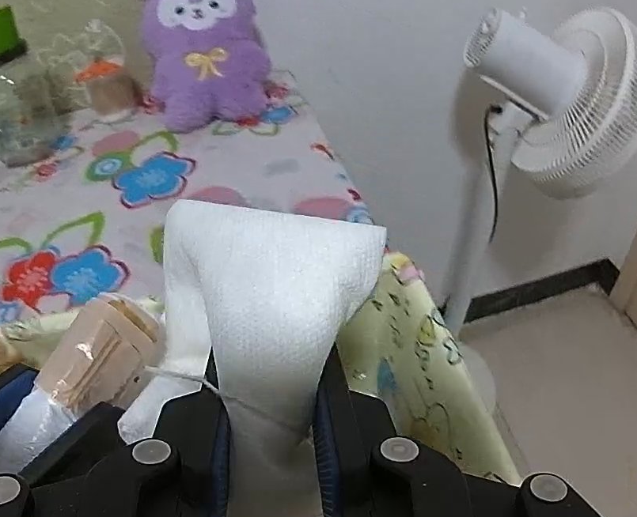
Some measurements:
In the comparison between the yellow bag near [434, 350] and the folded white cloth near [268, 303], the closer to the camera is the folded white cloth.
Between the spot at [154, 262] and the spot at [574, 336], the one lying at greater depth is the spot at [574, 336].
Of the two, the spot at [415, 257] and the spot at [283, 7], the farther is the spot at [415, 257].
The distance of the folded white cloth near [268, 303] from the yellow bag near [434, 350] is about 0.10 m.
